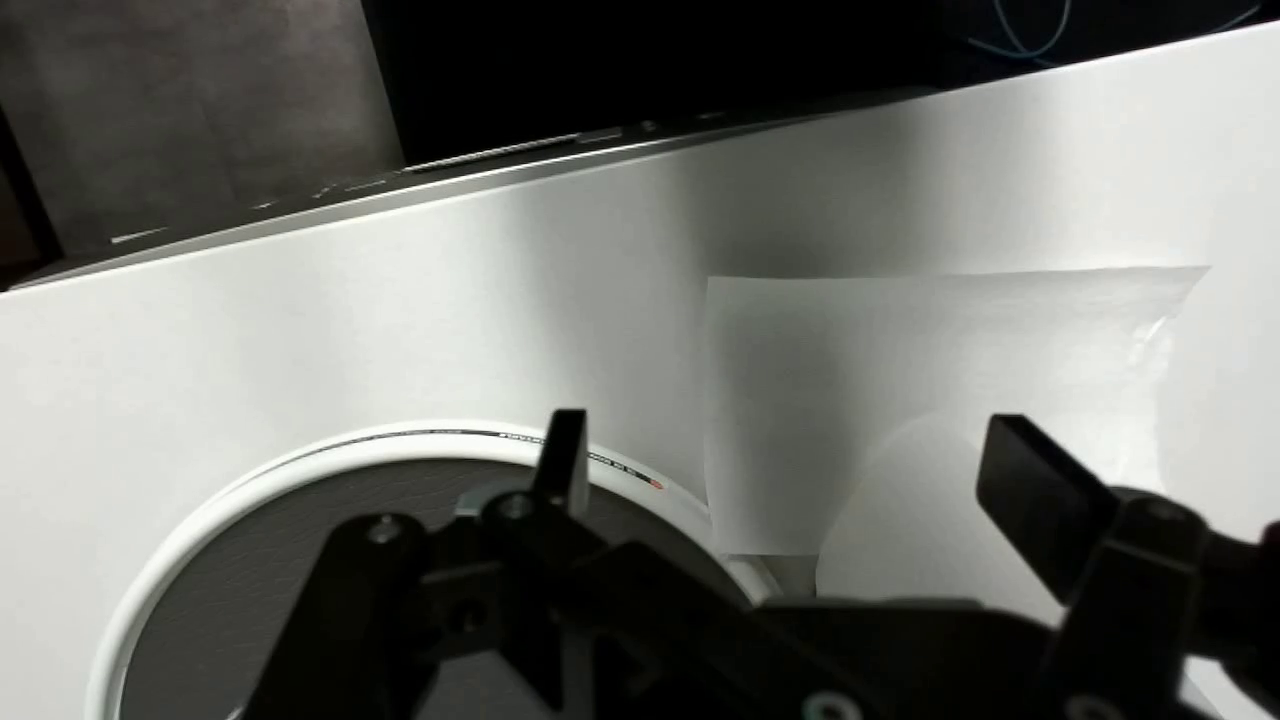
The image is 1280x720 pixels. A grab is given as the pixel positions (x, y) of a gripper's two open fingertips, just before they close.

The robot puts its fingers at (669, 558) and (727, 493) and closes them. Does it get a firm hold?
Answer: Yes

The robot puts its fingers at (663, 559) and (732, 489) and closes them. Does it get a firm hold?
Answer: Yes

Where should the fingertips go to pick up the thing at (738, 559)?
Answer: [[673, 540], [714, 501]]

